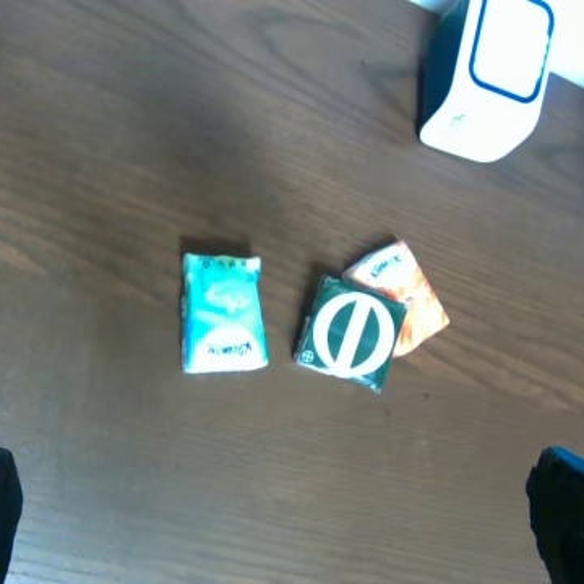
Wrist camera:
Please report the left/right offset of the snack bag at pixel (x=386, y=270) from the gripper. 0.086 metres right or so.
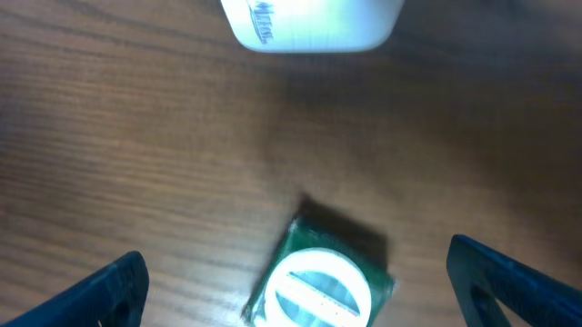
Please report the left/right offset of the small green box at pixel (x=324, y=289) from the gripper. 0.019 metres right or so.
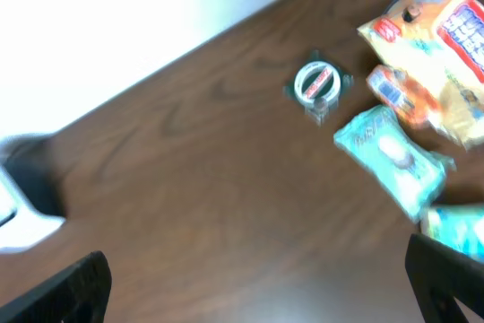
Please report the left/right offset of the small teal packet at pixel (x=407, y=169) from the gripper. 0.178 metres right or so.
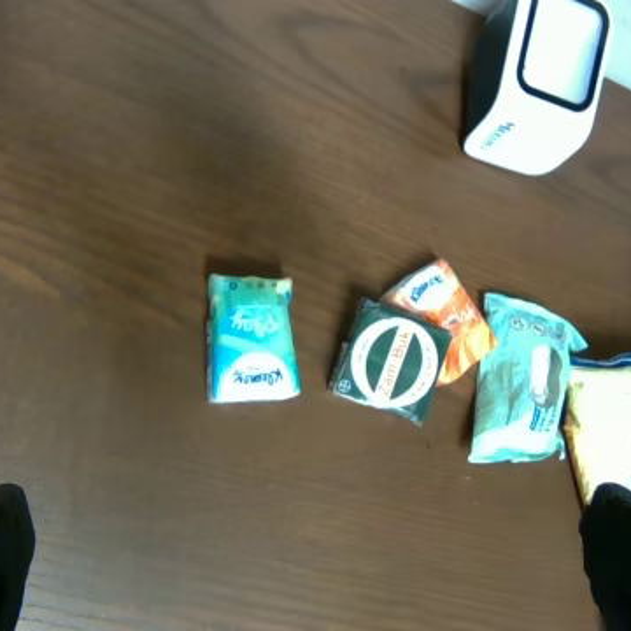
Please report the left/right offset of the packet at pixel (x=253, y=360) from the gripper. 0.029 metres left or so.
